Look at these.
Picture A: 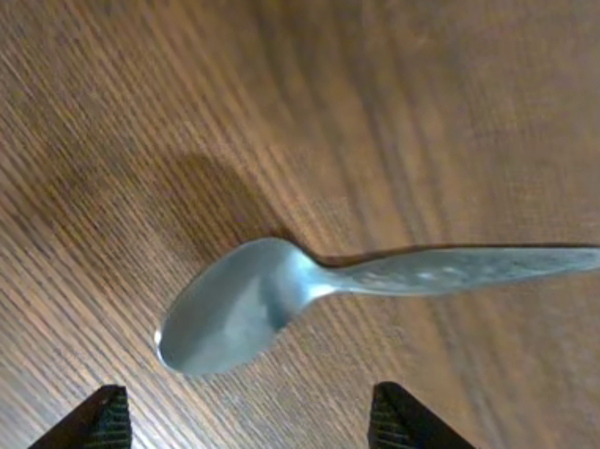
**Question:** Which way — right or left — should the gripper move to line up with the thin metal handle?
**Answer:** Right.

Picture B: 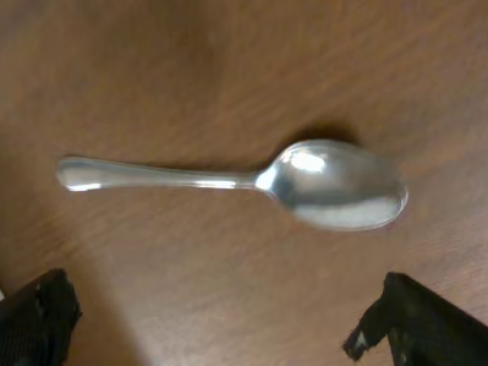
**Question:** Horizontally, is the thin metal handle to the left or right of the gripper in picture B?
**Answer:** Left.

